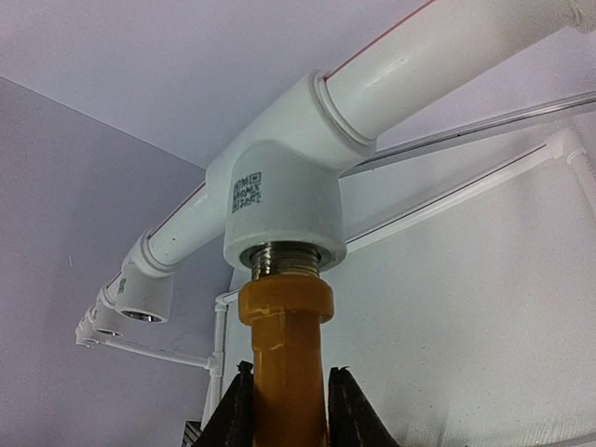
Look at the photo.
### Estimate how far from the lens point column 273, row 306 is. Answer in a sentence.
Relative to the camera, point column 273, row 306 sits at a depth of 0.082 metres.

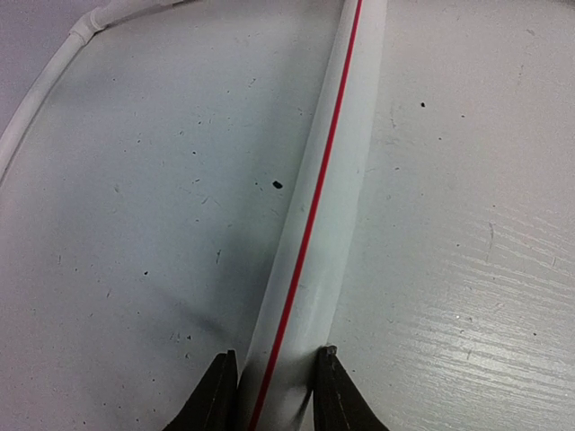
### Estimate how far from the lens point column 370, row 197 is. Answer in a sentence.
Relative to the camera, point column 370, row 197 sits at a depth of 0.116 metres.

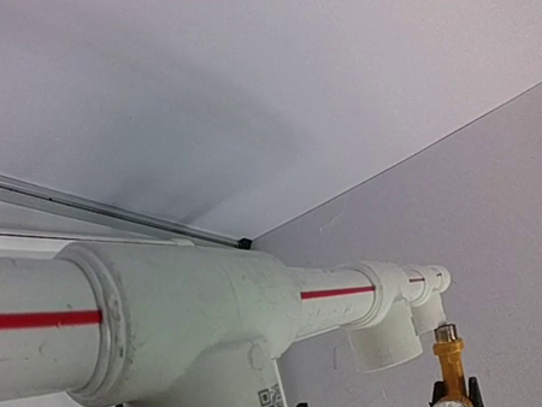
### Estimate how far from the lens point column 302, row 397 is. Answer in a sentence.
Relative to the camera, point column 302, row 397 sits at a depth of 0.767 metres.

